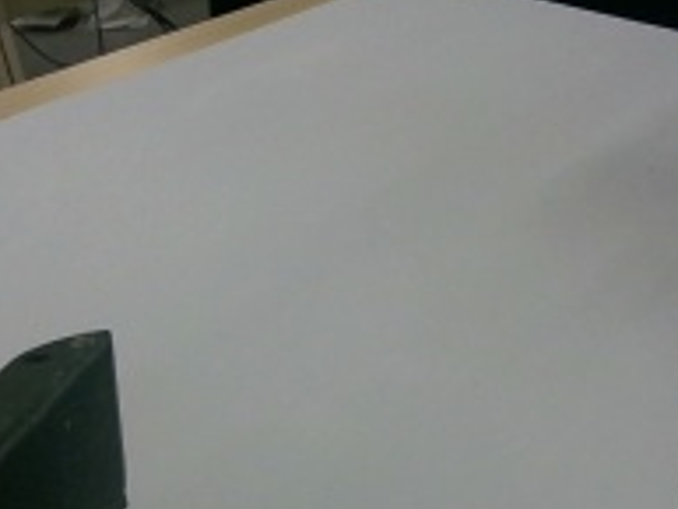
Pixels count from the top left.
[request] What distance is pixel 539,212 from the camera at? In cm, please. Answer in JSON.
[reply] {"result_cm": 37.4}
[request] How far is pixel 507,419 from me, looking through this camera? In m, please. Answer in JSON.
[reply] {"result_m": 0.261}
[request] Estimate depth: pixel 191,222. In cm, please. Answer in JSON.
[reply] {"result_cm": 37.1}
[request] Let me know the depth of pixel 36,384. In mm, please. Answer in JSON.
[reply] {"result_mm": 81}
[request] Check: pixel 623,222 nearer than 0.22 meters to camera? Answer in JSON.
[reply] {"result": false}
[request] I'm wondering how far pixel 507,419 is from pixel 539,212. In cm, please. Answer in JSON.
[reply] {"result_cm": 14.2}
